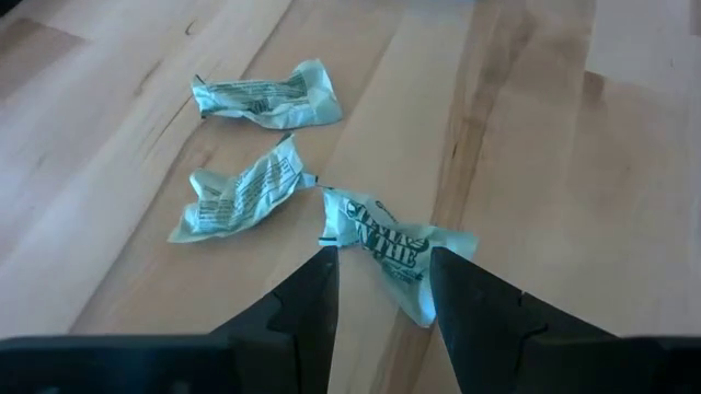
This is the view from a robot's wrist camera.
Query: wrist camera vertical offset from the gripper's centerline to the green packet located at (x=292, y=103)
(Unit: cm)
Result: Up: 4.3 centimetres.
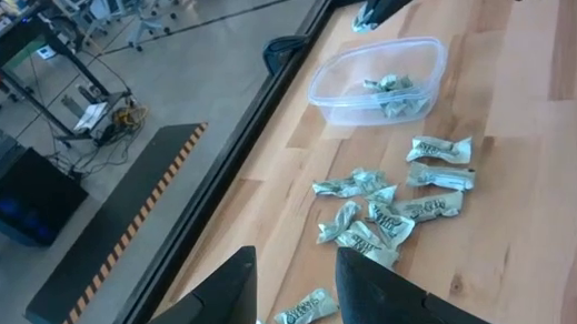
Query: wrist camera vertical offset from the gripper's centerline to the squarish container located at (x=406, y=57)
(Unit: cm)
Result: Up: 7.0 centimetres.
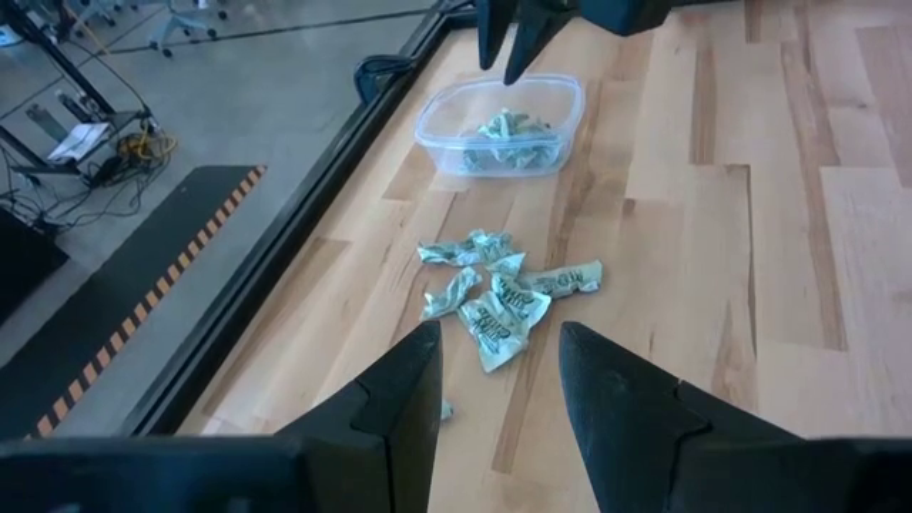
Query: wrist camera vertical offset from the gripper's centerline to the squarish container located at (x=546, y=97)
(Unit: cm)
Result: Up: 5.1 centimetres.
